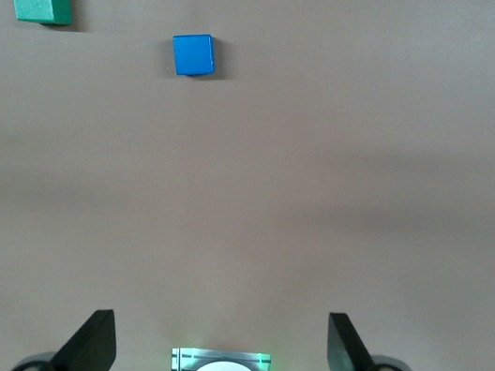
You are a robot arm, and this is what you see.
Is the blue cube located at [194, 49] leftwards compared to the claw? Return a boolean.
True
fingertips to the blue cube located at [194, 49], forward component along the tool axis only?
13.3 in.
